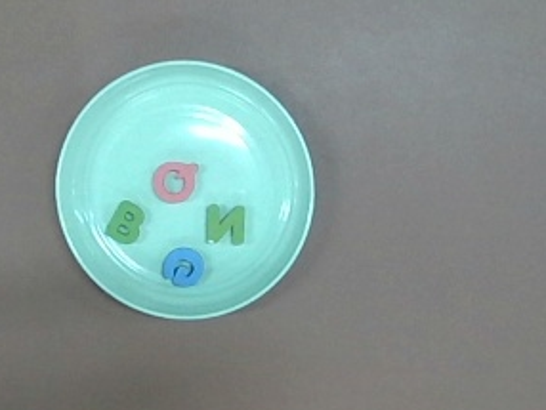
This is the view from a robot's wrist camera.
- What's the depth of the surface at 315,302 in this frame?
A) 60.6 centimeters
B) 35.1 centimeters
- A)
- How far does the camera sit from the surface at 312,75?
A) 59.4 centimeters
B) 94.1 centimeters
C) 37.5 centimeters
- A)
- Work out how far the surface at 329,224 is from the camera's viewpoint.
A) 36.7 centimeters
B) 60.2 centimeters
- B)
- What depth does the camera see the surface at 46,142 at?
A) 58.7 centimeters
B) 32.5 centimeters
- A)
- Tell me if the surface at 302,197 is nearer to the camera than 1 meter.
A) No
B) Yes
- B)
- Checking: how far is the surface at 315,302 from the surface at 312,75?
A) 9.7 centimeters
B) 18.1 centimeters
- B)
